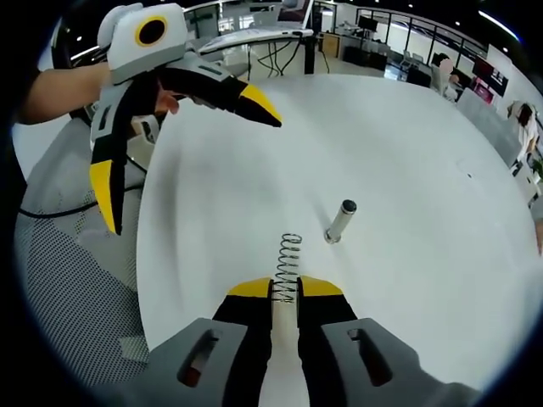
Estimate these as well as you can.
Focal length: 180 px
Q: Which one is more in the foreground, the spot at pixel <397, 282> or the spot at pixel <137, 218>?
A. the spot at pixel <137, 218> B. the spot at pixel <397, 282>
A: B
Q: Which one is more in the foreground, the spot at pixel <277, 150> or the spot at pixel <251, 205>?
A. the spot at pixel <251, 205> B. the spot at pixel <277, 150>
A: A
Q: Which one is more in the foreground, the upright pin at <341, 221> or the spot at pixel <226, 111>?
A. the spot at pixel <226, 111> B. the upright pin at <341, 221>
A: B
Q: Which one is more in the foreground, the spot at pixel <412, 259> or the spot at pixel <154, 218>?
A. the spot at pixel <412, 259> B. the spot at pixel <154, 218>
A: A
